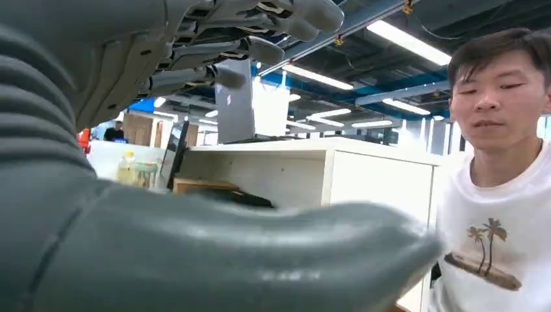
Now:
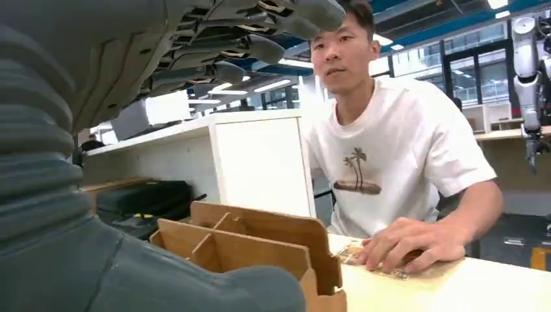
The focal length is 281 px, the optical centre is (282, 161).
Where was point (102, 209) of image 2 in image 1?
hidden
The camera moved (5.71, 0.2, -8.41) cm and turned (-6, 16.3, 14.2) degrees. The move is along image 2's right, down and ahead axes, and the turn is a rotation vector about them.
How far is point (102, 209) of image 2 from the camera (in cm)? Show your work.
Match in image 1: hidden, so can't triangulate
Estimated depth ~ 78.2 cm
